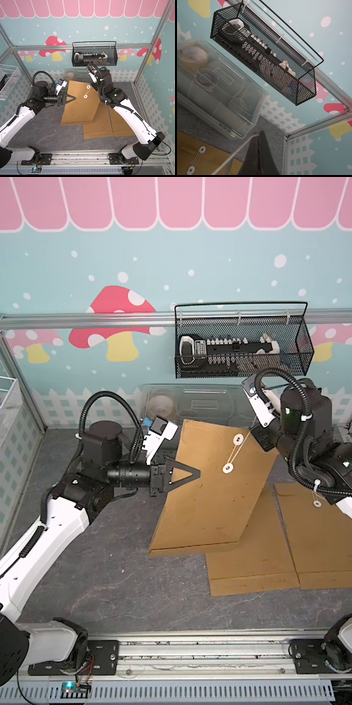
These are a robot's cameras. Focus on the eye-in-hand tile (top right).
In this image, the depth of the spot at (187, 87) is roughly 13 inches.
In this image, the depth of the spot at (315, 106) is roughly 23 inches.
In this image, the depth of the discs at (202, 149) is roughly 15 inches.
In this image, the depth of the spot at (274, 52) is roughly 17 inches.
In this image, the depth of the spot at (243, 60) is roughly 12 inches.
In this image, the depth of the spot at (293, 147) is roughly 28 inches.
